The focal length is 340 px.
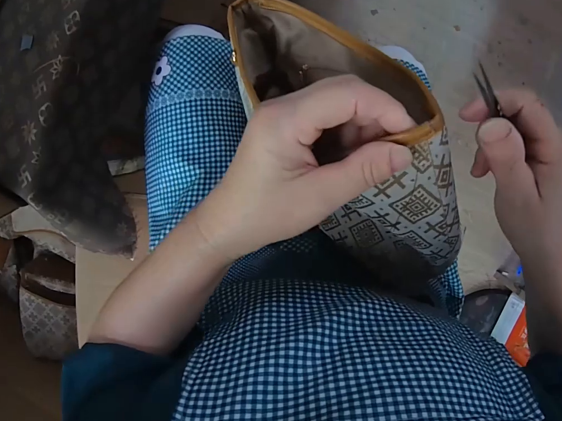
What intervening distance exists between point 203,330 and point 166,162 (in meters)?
0.218

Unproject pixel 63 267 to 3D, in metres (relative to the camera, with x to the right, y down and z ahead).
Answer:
(-0.637, 0.164, 0.836)

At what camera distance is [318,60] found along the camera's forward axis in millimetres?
337

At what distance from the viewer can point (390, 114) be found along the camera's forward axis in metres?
0.167

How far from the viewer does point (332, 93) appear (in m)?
0.157

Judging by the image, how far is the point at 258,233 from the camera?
0.638ft

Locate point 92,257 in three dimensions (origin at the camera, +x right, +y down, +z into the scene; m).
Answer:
(-0.313, 0.077, 0.498)

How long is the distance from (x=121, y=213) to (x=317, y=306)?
312 millimetres

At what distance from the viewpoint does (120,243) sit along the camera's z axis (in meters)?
0.456

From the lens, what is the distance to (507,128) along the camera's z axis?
0.154 m

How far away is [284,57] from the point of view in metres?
0.360

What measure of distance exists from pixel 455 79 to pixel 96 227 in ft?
3.508

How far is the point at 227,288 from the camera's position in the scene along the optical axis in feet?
1.089

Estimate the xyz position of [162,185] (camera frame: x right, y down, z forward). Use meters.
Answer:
(-0.156, -0.031, 0.430)

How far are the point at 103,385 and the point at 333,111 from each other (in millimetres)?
252

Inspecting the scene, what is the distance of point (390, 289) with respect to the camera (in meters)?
0.353
